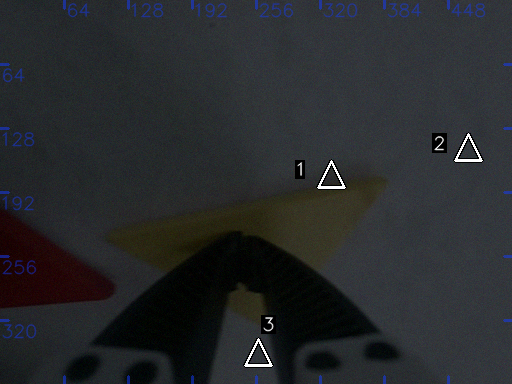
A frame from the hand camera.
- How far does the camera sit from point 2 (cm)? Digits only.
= 12.8
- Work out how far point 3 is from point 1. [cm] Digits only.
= 7.9
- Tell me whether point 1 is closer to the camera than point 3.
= Yes
